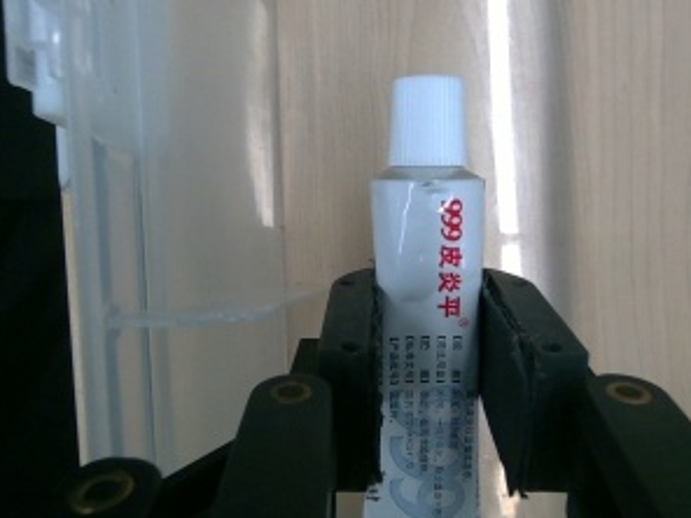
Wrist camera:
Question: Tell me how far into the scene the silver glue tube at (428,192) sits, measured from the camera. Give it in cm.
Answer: around 9.1 cm

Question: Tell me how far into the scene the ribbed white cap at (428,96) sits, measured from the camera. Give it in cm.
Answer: around 9.4 cm

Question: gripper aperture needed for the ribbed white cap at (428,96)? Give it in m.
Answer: around 0.013 m

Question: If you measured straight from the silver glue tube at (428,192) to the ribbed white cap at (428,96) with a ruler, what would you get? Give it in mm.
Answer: around 19 mm

